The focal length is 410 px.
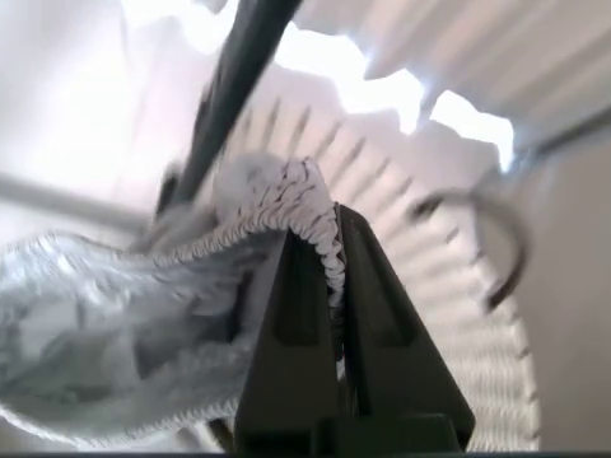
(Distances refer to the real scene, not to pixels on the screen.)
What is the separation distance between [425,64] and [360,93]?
182 mm

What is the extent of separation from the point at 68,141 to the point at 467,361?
77.7 cm

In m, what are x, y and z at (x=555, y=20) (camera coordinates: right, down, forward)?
(0.558, -0.466, 0.937)

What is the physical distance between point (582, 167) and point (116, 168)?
106.8 centimetres

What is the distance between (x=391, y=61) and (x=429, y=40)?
0.11 m

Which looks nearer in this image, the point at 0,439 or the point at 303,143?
the point at 303,143

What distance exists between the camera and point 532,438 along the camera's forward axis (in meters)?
0.44

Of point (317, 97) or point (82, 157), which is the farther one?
point (317, 97)

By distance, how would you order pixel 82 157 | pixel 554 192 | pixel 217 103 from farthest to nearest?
1. pixel 554 192
2. pixel 82 157
3. pixel 217 103

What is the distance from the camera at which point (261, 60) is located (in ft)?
0.88

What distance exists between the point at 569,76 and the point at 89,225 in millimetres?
1201

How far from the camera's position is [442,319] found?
1.772 feet

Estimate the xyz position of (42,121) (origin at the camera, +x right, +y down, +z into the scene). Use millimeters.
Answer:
(-500, -205, 763)

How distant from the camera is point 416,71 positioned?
3.617ft

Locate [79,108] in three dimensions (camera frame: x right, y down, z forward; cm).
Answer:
(-45.0, -23.9, 80.2)

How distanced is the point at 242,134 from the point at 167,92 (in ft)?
1.76

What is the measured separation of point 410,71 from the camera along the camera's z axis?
110.5cm

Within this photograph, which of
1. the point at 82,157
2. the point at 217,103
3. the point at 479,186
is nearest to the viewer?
the point at 217,103

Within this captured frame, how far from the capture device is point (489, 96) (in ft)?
3.86

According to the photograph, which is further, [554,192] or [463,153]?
[463,153]

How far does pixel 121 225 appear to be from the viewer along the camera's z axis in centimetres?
76.1

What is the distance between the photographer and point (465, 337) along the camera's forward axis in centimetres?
51.7

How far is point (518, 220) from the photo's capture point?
1131 mm
